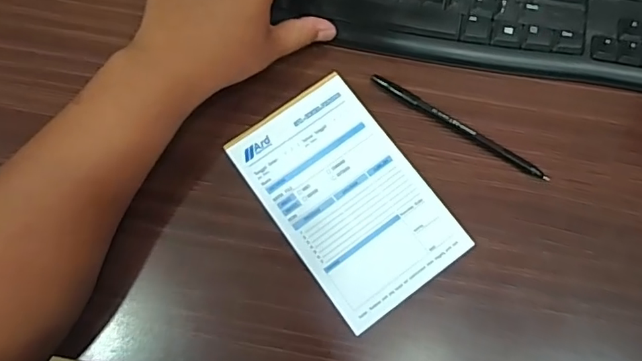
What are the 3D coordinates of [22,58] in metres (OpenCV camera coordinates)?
(-0.257, -0.105, 0.429)

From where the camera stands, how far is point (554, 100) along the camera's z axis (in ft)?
1.26

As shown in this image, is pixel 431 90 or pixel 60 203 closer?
pixel 60 203

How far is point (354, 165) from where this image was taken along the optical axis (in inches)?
14.66

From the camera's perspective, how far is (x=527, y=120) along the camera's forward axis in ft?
1.25

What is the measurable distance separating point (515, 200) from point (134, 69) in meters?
0.28

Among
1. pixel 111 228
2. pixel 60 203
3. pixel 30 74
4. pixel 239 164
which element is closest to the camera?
pixel 60 203

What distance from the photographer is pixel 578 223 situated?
0.36m

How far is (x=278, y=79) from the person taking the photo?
1.287 ft

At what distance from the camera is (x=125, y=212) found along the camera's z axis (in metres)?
0.34

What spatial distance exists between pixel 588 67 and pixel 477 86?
87 millimetres

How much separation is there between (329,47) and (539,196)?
19.5 centimetres

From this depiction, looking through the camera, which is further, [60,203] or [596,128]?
[596,128]

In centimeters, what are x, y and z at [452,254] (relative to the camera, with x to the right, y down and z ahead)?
(9.4, 5.3, 35.5)

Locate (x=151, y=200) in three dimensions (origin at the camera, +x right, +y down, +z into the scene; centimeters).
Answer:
(-12.4, 1.4, 36.5)

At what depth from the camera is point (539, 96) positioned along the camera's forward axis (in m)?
0.39

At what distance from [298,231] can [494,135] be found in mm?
166

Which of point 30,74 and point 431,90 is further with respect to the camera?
point 30,74

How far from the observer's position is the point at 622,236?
0.36 meters

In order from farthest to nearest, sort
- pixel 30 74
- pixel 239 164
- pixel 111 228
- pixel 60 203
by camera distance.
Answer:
pixel 30 74, pixel 239 164, pixel 111 228, pixel 60 203

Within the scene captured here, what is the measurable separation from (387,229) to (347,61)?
0.449 ft

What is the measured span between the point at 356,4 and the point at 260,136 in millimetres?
130

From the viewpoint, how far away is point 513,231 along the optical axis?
360 millimetres
